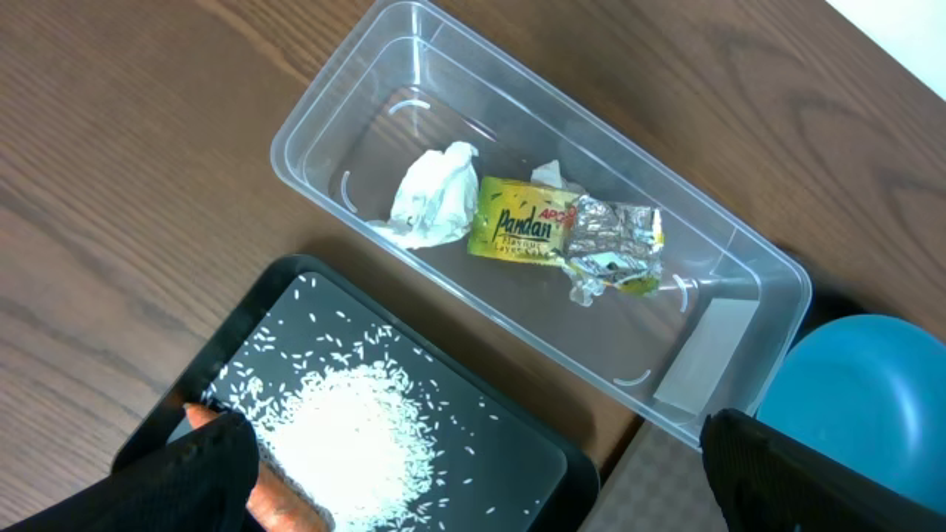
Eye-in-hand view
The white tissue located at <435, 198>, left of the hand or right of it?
The side of the gripper that the white tissue located at <435, 198> is on is the left.
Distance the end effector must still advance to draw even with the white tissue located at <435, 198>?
The approach depth from the fingertips to the white tissue located at <435, 198> is about 9.5 in.
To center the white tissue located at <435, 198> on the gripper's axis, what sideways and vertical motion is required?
The in-plane displacement from the gripper axis to the white tissue located at <435, 198> amounts to 1.1 in to the left and 1.2 in down.
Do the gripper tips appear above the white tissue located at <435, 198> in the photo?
No.
